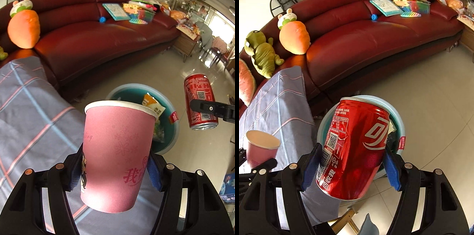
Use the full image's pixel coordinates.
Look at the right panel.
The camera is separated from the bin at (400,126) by 25.5 centimetres.
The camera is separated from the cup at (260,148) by 11.7 centimetres.
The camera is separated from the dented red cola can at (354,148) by 8.4 centimetres.
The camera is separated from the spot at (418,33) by 49.3 centimetres.
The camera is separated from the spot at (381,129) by 9.0 centimetres.
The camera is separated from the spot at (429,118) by 63.4 centimetres.
